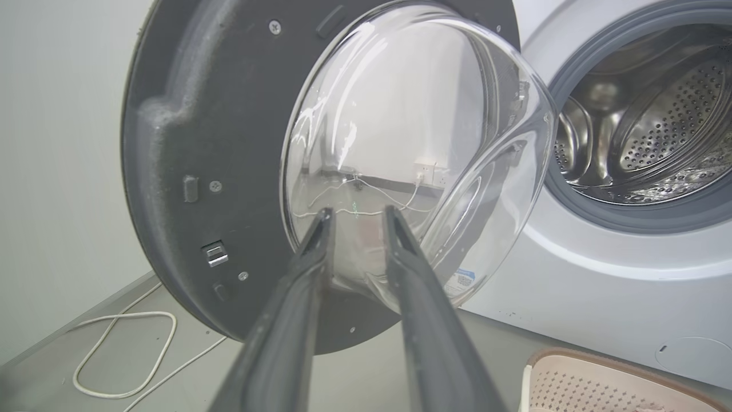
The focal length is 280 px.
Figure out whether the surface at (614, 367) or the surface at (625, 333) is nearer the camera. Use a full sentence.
Of the two, the surface at (625, 333) and the surface at (614, 367), the one nearest the camera is the surface at (614, 367).
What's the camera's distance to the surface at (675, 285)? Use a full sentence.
From the lens, the surface at (675, 285) is about 445 mm away.
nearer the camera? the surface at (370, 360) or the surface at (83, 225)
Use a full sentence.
In the comparison between the surface at (370, 360) and the surface at (83, 225), the closer to the camera is the surface at (370, 360).
